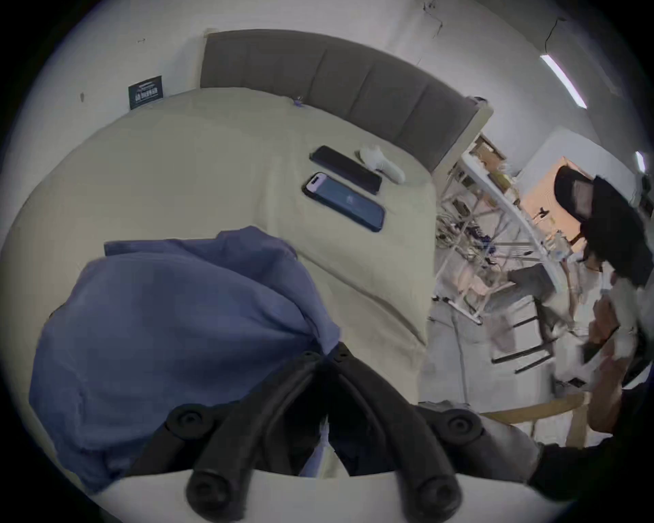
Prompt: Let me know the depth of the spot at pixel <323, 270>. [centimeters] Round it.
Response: 24

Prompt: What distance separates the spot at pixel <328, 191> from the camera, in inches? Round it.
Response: 12

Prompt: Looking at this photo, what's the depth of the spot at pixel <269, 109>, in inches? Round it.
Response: 17

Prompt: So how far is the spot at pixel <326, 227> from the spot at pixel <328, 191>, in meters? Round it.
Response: 0.08

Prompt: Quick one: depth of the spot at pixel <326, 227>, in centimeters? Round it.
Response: 28

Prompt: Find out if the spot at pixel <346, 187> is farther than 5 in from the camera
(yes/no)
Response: yes

